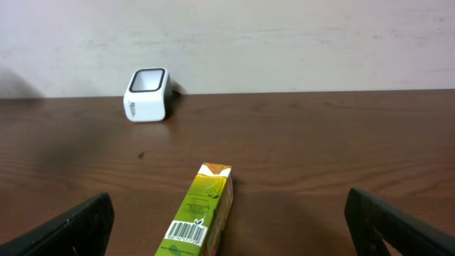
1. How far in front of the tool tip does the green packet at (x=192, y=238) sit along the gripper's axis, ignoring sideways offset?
2.7 inches
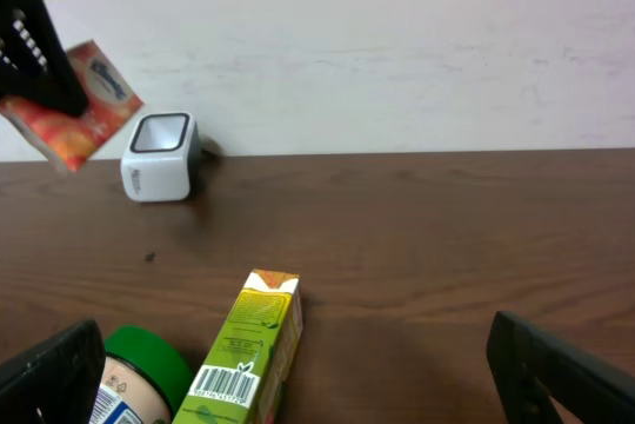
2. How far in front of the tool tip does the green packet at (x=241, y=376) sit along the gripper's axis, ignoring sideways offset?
3.1 inches
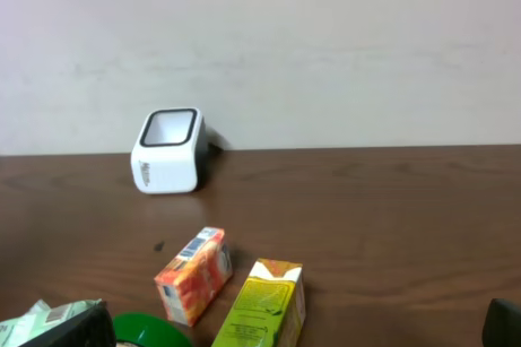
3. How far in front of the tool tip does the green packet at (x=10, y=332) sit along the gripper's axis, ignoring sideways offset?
5.4 inches
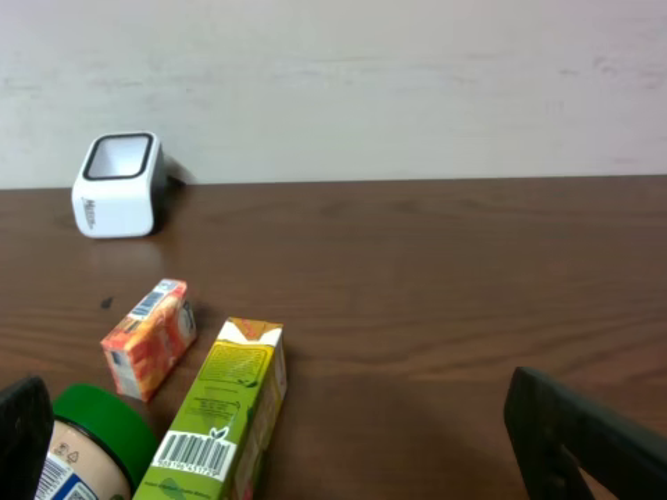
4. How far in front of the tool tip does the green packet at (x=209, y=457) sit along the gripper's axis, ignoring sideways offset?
2.9 inches
